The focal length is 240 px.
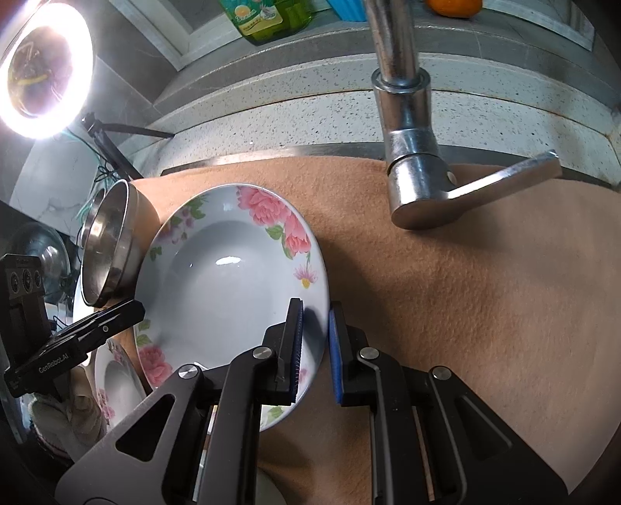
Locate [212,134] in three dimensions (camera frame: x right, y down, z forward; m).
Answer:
(-0.160, -0.180, 0.333)

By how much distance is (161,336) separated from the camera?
0.162 metres

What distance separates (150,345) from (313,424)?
0.143 metres

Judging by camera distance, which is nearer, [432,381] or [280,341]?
[432,381]

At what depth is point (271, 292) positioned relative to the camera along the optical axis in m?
0.152

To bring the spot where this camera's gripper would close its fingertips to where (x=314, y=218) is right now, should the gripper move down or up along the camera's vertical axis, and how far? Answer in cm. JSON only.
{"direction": "up", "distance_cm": 5.6}

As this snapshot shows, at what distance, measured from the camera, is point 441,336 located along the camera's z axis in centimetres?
11.7

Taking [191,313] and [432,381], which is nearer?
[432,381]

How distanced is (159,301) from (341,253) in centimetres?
16.0

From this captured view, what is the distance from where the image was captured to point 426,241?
5.28 inches

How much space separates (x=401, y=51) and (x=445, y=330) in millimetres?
152

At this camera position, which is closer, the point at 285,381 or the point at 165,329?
the point at 285,381

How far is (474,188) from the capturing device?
0.293 ft

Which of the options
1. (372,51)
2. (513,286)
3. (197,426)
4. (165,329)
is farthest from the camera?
(372,51)

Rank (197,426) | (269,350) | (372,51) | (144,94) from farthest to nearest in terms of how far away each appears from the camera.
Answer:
(144,94) > (372,51) > (269,350) > (197,426)

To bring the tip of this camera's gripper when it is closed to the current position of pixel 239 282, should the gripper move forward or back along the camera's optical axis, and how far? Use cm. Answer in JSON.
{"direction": "forward", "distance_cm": 3.7}

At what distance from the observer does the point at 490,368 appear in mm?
98

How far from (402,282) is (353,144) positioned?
0.507 feet

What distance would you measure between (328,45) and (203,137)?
24.8 cm

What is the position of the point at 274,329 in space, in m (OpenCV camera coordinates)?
(-0.016, 0.036, 0.098)

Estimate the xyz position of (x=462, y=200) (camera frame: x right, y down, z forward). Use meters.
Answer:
(0.074, -0.022, 0.098)

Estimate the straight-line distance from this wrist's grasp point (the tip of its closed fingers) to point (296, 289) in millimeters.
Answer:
16

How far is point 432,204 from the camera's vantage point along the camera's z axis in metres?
0.109

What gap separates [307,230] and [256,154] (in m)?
0.189

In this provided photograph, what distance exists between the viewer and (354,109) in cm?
24.1

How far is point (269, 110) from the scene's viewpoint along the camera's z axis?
0.972 feet

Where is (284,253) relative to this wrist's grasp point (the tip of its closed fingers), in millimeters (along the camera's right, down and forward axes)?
(-17, -32, 14)
